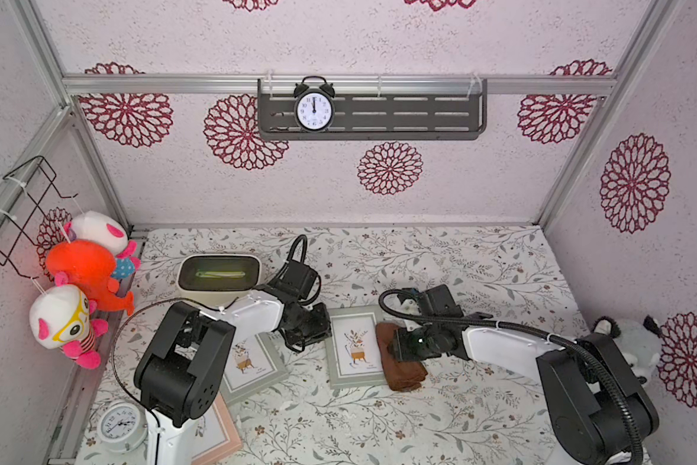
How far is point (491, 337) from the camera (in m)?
0.64
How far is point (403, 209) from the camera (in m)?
1.26
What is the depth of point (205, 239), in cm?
121.3
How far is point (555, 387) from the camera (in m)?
0.51
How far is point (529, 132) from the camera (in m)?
1.06
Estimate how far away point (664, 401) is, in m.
0.86
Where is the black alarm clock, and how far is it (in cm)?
(313, 108), 91.3 cm
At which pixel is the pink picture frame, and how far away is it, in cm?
(216, 437), 86.2 cm
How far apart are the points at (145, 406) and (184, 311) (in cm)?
13.0
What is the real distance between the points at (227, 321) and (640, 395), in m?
0.50
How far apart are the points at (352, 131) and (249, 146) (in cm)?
27.7
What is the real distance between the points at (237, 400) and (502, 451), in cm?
53.3
